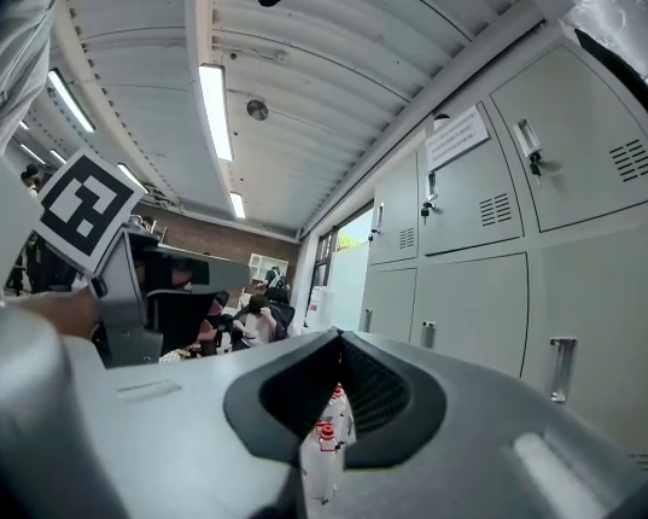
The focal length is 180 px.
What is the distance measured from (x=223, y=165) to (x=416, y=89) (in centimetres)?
274.8

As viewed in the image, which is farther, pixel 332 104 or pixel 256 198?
pixel 256 198

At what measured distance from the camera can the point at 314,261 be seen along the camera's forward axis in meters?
4.409

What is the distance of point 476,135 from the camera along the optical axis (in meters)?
0.316

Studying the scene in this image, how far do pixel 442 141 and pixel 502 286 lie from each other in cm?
46.4

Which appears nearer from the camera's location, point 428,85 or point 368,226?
point 428,85

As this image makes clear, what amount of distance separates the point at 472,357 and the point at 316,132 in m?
2.188

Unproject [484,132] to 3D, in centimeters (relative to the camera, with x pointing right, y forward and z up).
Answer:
(39.8, 29.1, 31.5)

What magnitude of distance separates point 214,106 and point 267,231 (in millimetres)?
3662

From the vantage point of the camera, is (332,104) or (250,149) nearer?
(332,104)

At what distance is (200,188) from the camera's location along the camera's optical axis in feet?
11.319

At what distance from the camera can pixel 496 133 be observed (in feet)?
0.858

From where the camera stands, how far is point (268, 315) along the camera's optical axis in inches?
69.91

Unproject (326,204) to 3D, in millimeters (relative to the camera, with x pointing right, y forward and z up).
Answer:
(33, 3139, 973)

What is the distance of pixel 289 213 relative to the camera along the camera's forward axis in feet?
13.530

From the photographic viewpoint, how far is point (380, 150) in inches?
62.79

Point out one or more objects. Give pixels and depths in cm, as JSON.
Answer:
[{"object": "lockers", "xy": [491, 227], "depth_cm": 28.4}]

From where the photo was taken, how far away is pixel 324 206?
3.309 meters
